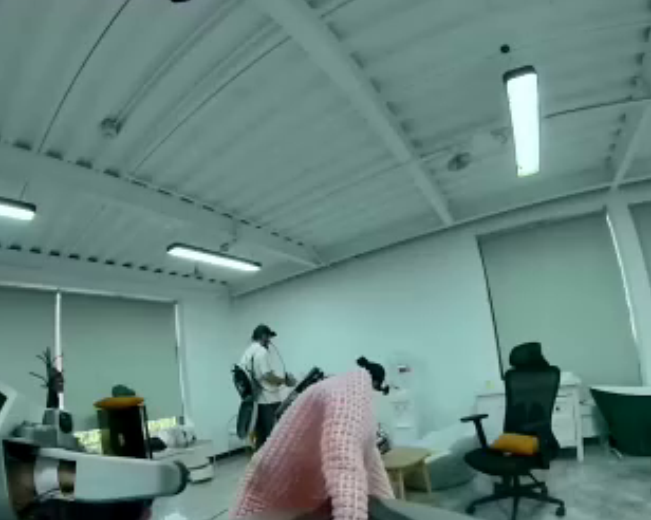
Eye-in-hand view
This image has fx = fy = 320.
1. In this picture, how far from the camera is the spot at pixel (104, 127)? Measure in metres. Number only.
1.93
2. What's the length of the vector from the spot at pixel (104, 127) to the spot at pixel (470, 151)? Measure in metres. Number only.
2.50
3. Please compute the straight-line distance between the spot at pixel (563, 149) and the spot at pixel (472, 438). Measure in metres. Number only.
2.88
4. What's the as-the-crow-flies distance from the spot at pixel (115, 396) to the spot at pixel (641, 318)? Measure in metres. Number only.
5.89
5. Along the viewing direction, how far away is the spot at pixel (472, 438)? Measure in metres. Number only.
2.32
6. Is distance camera to the spot at pixel (563, 149) smaller than 5.9m? Reply YES or NO.
YES
7. In terms of distance from the camera, does the spot at pixel (115, 396) exceed the spot at pixel (641, 318)? Reply YES or NO.
YES
